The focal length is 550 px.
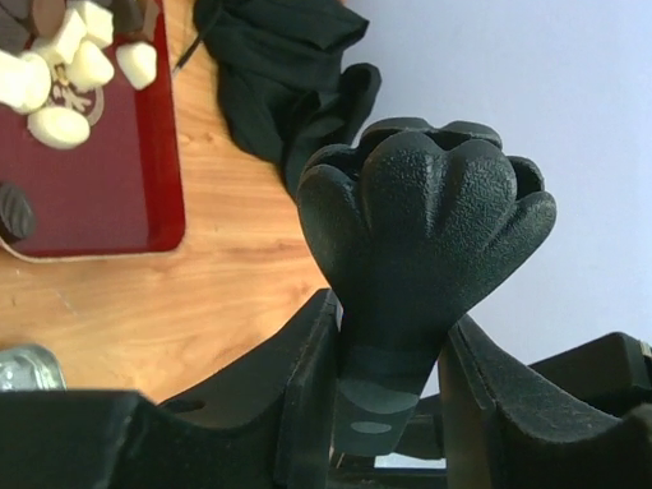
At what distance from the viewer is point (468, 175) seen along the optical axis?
95 mm

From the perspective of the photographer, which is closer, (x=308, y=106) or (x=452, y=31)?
(x=308, y=106)

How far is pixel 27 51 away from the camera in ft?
1.176

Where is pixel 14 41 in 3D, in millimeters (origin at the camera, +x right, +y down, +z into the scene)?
(-181, -119, 344)

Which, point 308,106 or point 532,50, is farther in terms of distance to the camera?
point 532,50

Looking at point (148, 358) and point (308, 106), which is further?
point (308, 106)

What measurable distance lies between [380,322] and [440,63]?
745 mm

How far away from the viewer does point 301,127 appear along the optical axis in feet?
2.004

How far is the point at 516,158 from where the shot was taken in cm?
10.4

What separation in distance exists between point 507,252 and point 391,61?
0.766 metres

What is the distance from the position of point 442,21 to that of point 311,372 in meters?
0.789

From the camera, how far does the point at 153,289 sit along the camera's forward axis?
1.478 ft

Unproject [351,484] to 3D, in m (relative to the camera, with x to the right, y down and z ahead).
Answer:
(0.009, 0.082, 0.189)

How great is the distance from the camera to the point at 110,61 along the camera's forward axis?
43.2cm

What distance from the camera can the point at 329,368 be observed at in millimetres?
110

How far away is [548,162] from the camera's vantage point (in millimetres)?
737

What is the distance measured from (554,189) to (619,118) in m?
0.127

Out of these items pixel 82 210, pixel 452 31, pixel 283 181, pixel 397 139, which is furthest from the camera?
pixel 452 31

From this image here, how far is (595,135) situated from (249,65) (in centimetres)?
46.9

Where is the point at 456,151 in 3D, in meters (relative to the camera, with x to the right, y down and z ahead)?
(0.024, -0.017, 0.098)

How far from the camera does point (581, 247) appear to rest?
2.385 feet

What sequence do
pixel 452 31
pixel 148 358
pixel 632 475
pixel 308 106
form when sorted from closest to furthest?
pixel 632 475, pixel 148 358, pixel 308 106, pixel 452 31

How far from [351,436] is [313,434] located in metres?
0.061
